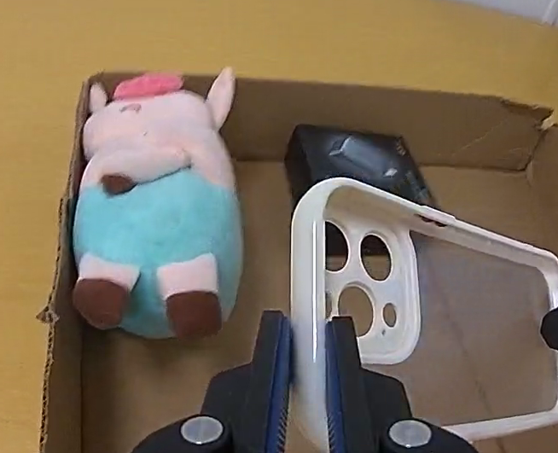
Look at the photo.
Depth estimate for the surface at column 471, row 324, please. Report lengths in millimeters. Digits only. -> 198
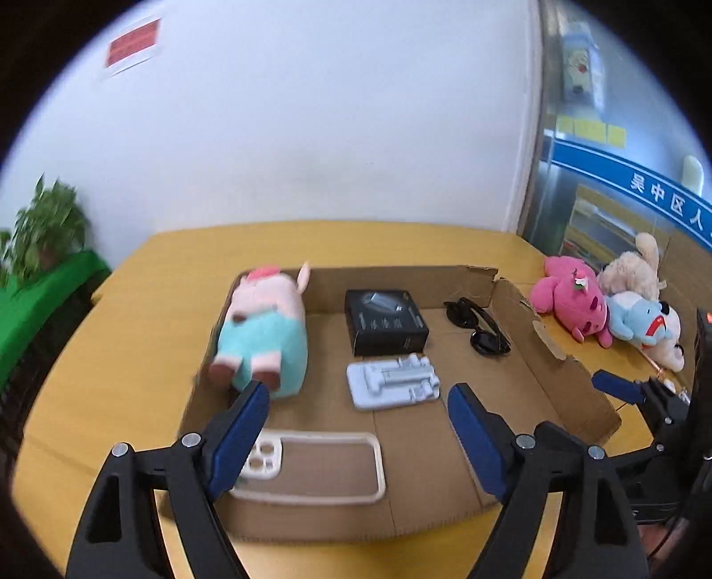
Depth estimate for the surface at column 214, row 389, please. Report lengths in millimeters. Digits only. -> 241
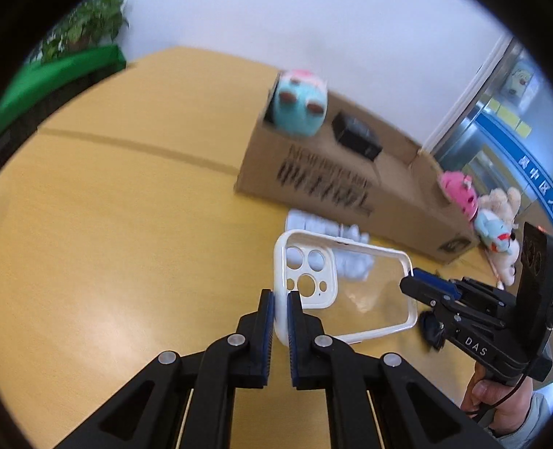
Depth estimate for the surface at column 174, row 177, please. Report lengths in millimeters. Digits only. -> 230
